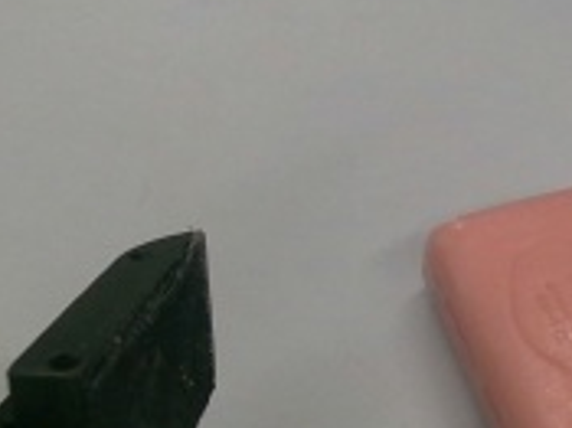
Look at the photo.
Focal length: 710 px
[request] Depth of the spot at pixel x=531, y=80 from the viewer?
Options: 5 inches | 1 inch | 3 inches | 10 inches
[reply] 10 inches
[request] i need the depth for the soap @ x=567, y=341
Options: 6 inches | 9 inches
[reply] 6 inches
[request] In this picture, how far from the camera is the spot at pixel x=305, y=315?
Options: 13 inches | 8 inches
[reply] 8 inches
[request] Who is nearer to the camera, the spot at pixel x=272, y=426 or the spot at pixel x=204, y=70?
Options: the spot at pixel x=272, y=426 | the spot at pixel x=204, y=70
[reply] the spot at pixel x=272, y=426
